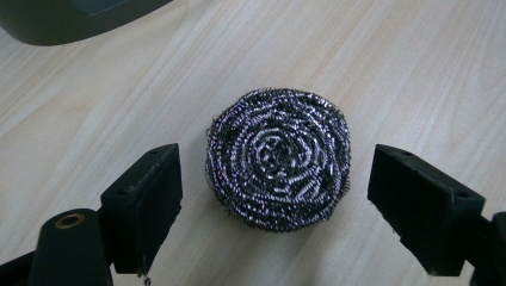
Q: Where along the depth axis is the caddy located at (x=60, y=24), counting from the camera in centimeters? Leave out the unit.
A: 13.0
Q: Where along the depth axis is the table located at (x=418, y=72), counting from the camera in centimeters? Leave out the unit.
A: 14.5
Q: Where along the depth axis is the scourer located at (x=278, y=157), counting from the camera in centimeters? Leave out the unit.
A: 9.2
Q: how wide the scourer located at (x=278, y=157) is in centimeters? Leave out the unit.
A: 5.3
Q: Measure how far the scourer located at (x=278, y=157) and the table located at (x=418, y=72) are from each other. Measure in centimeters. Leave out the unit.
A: 11.0
